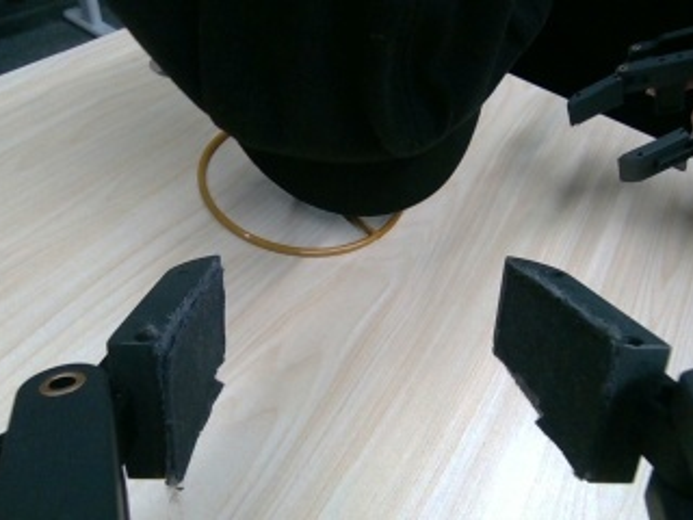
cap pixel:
(338,87)
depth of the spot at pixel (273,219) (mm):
335
